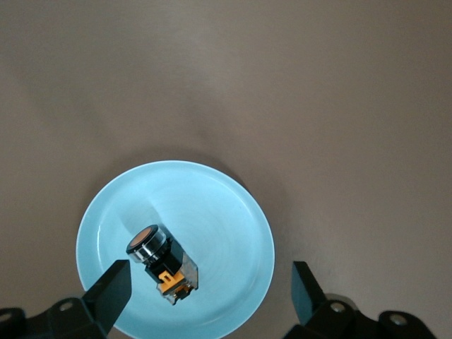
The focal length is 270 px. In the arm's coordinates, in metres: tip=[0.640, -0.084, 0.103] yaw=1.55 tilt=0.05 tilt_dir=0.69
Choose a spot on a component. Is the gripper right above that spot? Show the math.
Component: at (152, 247)
Going straight down, the gripper lands at: (214, 223)
Error right in the picture: about -0.053 m
Error up in the picture: about -0.010 m
Picture right, in the arm's axes = (cos(yaw), sin(yaw)) = (cos(1.55), sin(1.55)) = (0.021, 1.000)
Picture up, in the arm's axes = (-sin(yaw), cos(yaw)) = (-1.000, 0.021)
Move = error right * picture right + error up * picture up = -0.053 * (0.021, 1.000) + (-0.010) * (-1.000, 0.021) = (0.009, -0.053) m
Target = tip + move = (0.640, -0.084) + (0.009, -0.053) = (0.649, -0.137) m
Distance to move = sqrt(0.009^2 + (-0.053)^2) = 0.054 m
Lined up (within 0.02 m)? 0.054 >= 0.02, so no
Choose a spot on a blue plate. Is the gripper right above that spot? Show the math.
Blue plate: at (212, 215)
Going straight down, the gripper lands at: (214, 223)
Error right in the picture: about -0.001 m
Error up in the picture: about 0.008 m
Picture right, in the arm's axes = (cos(yaw), sin(yaw)) = (cos(1.55), sin(1.55)) = (0.021, 1.000)
Picture up, in the arm's axes = (-sin(yaw), cos(yaw)) = (-1.000, 0.021)
Move = error right * picture right + error up * picture up = -0.001 * (0.021, 1.000) + 0.008 * (-1.000, 0.021) = (-0.008, -0.001) m
Target = tip + move = (0.640, -0.084) + (-0.008, -0.001) = (0.632, -0.085) m
Distance to move = sqrt((-0.008)^2 + (-0.001)^2) = 0.008 m
Lined up (within 0.02 m)? 0.008 < 0.02, so yes
